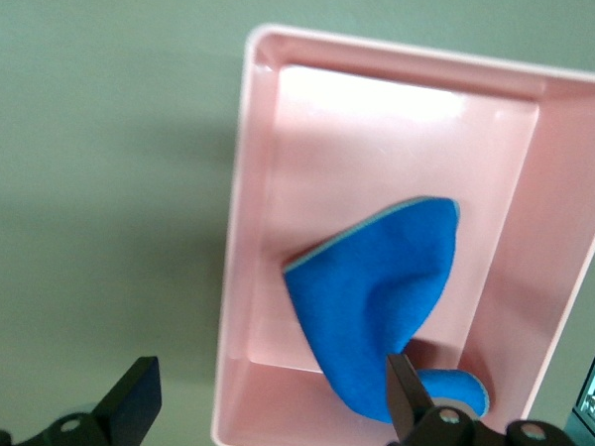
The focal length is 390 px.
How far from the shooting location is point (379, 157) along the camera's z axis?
1.101 ft

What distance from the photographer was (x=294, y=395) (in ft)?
1.230

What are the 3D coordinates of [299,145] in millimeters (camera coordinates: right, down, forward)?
(2, -68, 336)

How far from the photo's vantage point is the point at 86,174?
35.6 centimetres

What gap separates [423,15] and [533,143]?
14.2 centimetres

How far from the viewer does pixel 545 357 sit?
281 mm

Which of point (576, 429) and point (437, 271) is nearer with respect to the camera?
point (437, 271)

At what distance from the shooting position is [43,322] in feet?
1.343

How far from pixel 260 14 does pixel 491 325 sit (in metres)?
0.341

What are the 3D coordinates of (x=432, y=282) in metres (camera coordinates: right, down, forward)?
(0.114, 0.050, 0.322)

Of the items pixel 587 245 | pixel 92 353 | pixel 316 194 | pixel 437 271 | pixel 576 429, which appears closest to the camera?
pixel 587 245

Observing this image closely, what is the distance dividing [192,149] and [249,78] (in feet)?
0.434

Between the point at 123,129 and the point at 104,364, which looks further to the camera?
the point at 104,364

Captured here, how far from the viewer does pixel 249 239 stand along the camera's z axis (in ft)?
1.035

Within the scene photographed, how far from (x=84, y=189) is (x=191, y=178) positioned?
10.5cm

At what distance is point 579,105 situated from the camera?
0.892 ft

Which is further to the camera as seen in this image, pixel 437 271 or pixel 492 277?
pixel 492 277

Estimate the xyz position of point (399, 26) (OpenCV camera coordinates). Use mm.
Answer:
(82, -158, 304)

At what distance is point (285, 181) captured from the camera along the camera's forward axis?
34.8 centimetres

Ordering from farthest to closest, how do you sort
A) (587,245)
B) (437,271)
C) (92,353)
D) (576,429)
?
(576,429), (92,353), (437,271), (587,245)

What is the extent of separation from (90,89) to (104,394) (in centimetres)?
33.1

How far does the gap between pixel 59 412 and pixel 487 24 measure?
0.593 meters

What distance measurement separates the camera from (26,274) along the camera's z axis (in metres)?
0.392
